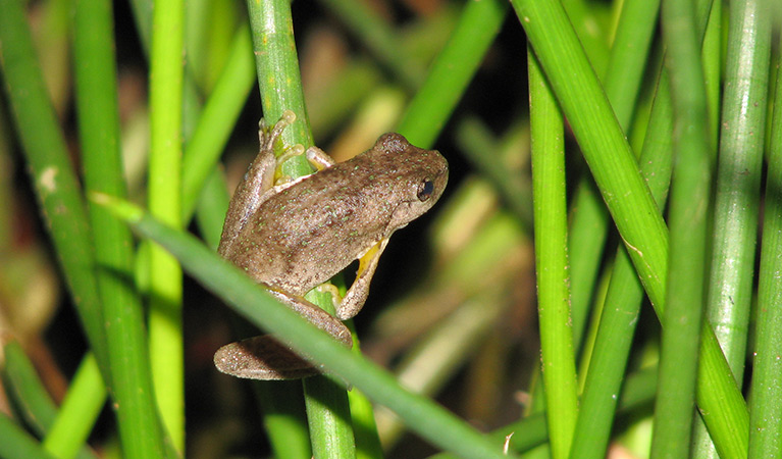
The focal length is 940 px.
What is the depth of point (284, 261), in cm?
13.3
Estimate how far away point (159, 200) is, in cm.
12.3
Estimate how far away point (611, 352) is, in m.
0.110
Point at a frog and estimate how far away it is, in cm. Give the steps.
Position in the image: (318, 234)
Endpoints: (218, 368), (396, 134)
Size in pixels = √((396 − 218)² + (368 − 134)²) = 294 px
True size ≈ 4.2 cm
Depth = focal length × true size / size in pixels = 940 × 4.2 / 294 = 13.4 cm
